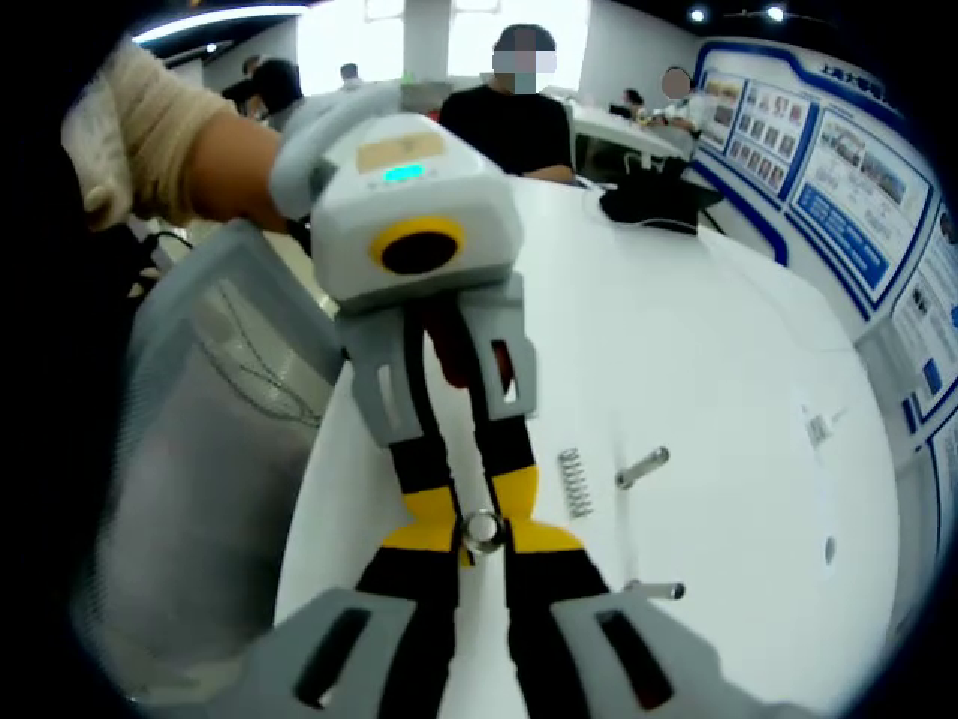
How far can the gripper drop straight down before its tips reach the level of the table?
The tips are 8.6 cm up.
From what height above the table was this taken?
The camera is at 22.4 cm.
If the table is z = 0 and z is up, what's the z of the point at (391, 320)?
It's 12.9 cm up.
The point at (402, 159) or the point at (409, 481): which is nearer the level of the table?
The point at (409, 481) is lower.
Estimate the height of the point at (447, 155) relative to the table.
Its height is 19.8 cm.
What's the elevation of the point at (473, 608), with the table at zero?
Its height is 0.0 cm.
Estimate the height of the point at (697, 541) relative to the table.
It's 0.0 cm up.
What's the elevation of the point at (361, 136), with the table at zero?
It's 20.3 cm up.
